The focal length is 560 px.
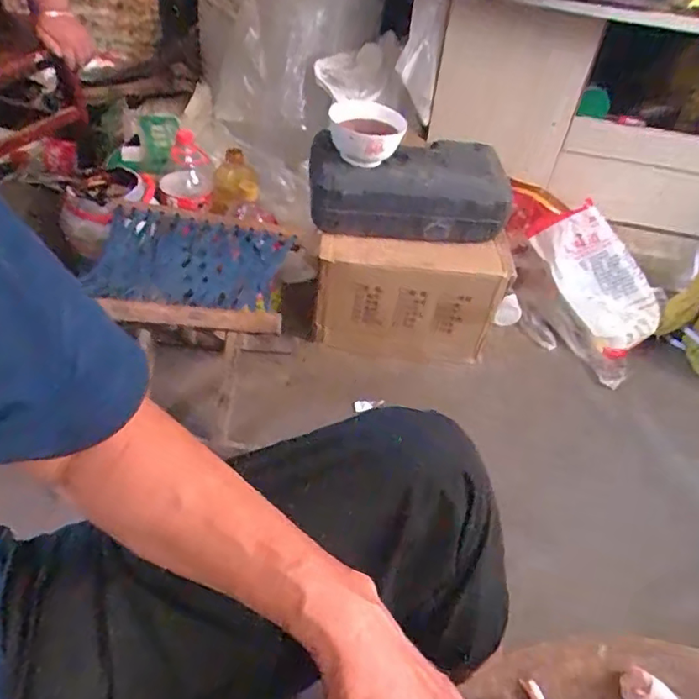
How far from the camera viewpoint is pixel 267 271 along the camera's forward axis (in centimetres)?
80.3

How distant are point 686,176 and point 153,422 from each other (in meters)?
1.234

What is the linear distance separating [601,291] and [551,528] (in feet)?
1.609

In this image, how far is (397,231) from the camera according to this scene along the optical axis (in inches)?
40.57

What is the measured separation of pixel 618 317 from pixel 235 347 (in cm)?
76.5

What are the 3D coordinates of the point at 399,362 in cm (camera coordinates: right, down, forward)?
(9.5, 2.5, 105.6)

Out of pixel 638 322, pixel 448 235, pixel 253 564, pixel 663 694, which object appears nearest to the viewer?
pixel 253 564

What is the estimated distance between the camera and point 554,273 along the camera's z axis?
115.0 centimetres

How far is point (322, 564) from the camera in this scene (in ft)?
1.103

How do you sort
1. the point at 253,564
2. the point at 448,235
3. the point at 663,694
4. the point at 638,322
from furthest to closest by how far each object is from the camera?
the point at 638,322 > the point at 448,235 > the point at 663,694 > the point at 253,564

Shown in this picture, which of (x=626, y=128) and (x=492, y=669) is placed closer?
(x=492, y=669)

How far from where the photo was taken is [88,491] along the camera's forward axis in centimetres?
35.2

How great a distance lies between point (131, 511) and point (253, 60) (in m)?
1.037

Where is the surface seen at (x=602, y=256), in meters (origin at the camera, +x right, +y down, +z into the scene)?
(0.512, -0.187, 1.127)

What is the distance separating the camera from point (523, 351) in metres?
1.160

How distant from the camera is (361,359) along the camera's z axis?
1073 mm

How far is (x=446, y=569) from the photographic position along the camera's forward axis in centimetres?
42.1

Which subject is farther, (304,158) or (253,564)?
(304,158)

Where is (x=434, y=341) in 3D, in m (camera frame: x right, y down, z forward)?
(0.163, -0.015, 1.068)

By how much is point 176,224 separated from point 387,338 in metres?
0.423

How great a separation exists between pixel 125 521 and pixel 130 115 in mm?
1046

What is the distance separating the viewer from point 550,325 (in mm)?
1166

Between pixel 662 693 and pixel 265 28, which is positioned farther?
pixel 265 28
